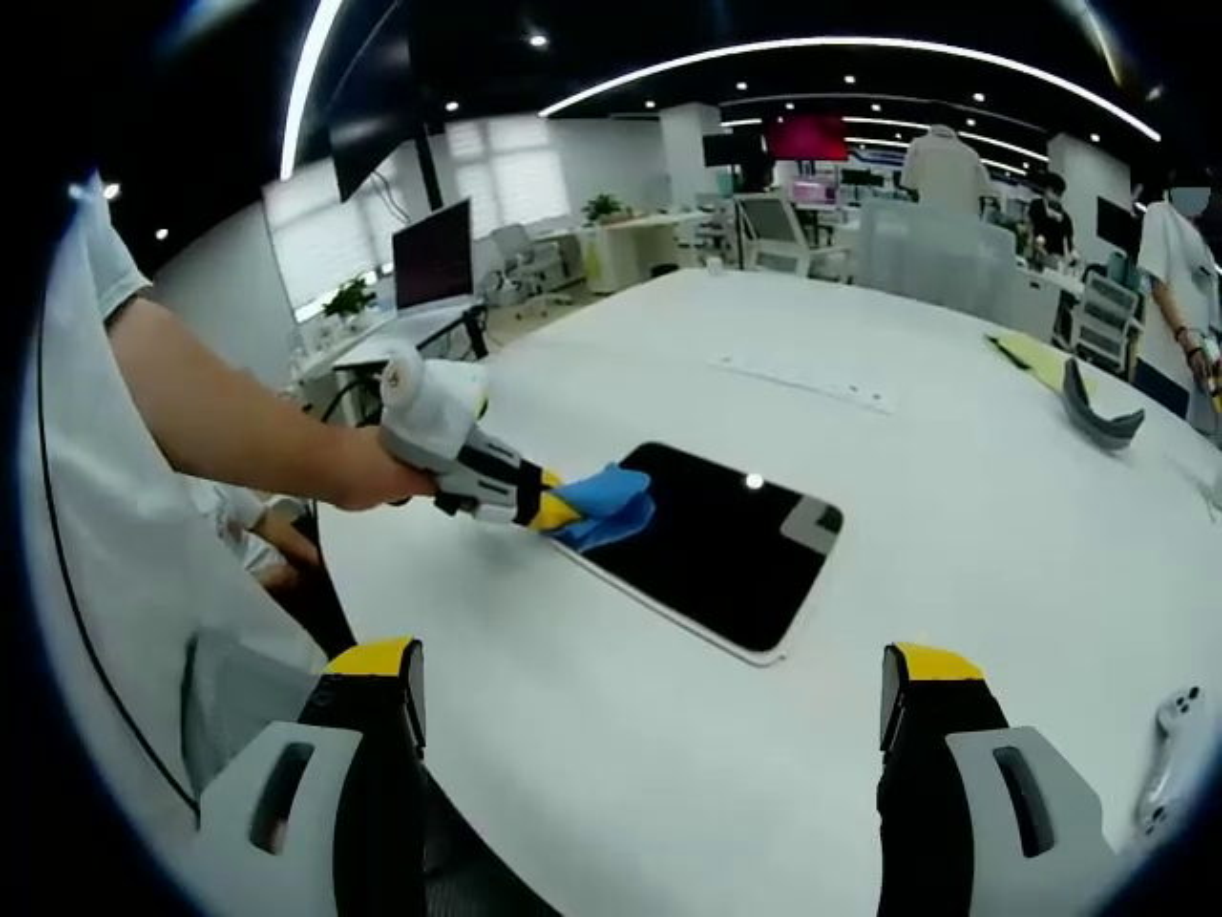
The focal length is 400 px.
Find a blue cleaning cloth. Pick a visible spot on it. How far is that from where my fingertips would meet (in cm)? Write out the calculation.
Where the fingertips would meet: at (668, 632), depth ≈ 12.8 cm
Blue cleaning cloth: at (613, 501), depth ≈ 34.7 cm
Forward = object depth − fingertip depth = 34.7 − 12.8 = 21.9 cm
Right of the fingertips ≈ -2.9 cm
Down from the fingertips ≈ -2.7 cm
Straight-line distance = √(forward² + right² + down²) = √(21.9² + (-2.9)² + (-2.7)²) = 22.3 cm
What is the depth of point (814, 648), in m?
0.233
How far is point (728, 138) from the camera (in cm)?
276.9
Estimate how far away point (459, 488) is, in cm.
27.8
